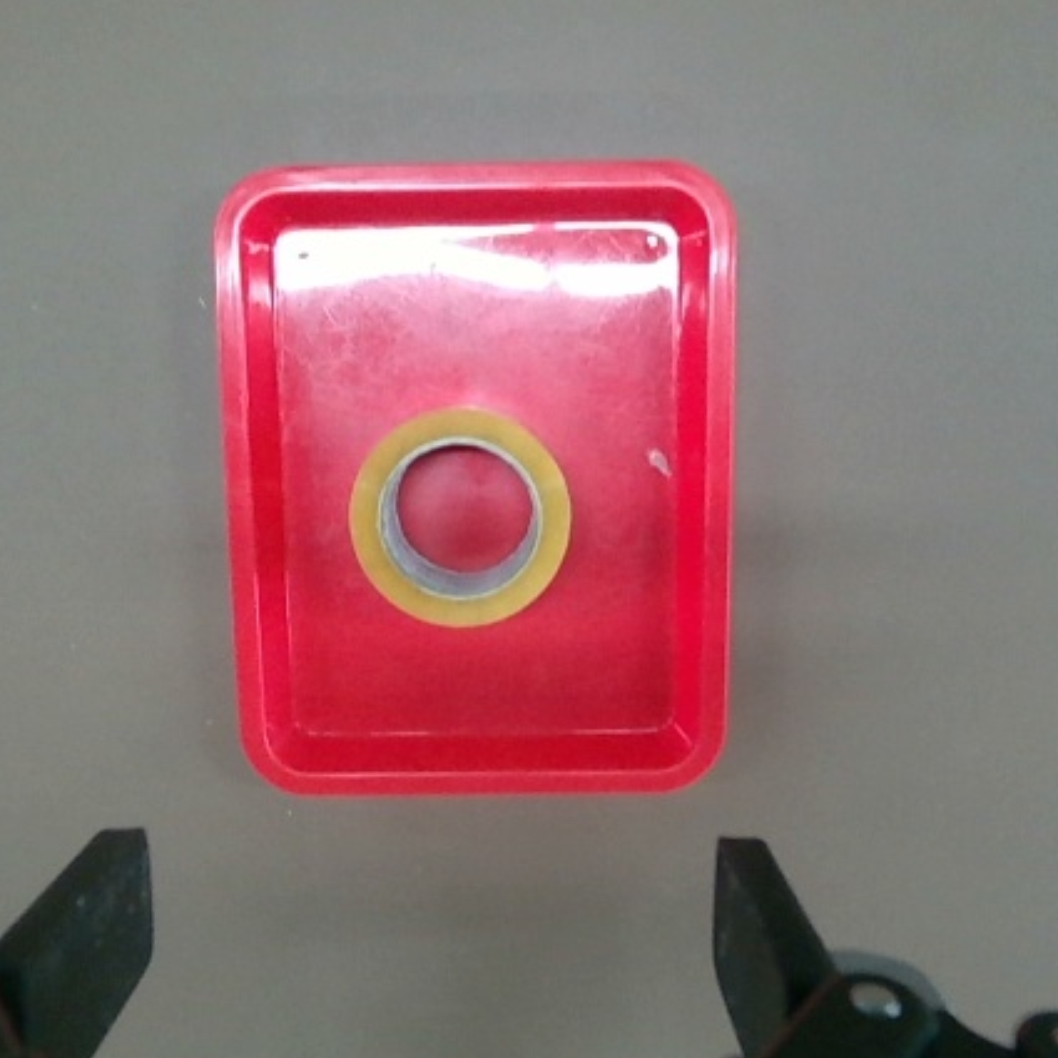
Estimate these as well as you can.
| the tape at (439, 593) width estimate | 11.1 centimeters |
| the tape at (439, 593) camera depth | 49.1 centimeters |
